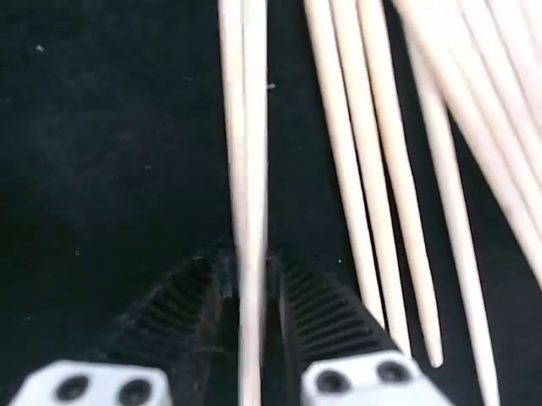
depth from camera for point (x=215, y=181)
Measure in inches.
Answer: I'd say 4.7 in.
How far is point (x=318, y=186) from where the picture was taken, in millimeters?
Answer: 123 mm, roughly.
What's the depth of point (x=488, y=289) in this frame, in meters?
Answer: It's roughly 0.133 m from the lens.
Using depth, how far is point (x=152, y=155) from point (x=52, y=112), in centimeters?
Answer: Around 3.0 cm, point to point.
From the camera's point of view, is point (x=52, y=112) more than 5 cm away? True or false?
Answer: True
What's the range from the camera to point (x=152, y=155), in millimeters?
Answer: That's 116 mm.
